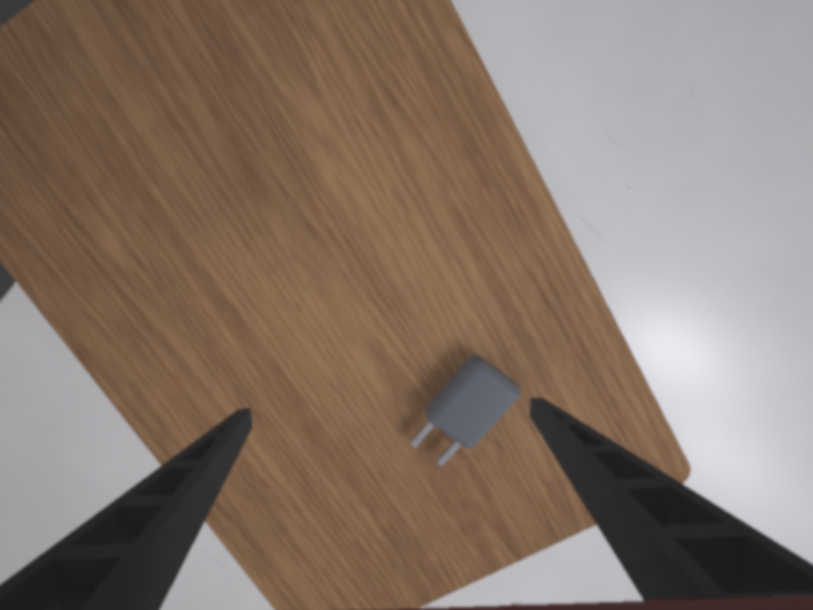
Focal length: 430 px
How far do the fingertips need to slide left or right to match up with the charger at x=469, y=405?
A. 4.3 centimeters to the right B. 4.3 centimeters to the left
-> A
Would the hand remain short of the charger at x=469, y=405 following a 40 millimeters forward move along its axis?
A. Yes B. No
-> A
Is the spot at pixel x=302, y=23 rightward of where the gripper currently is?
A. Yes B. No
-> B
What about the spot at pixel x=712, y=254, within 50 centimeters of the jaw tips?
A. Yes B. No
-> A
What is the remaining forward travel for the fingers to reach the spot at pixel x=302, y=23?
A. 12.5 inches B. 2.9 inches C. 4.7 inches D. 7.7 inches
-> B
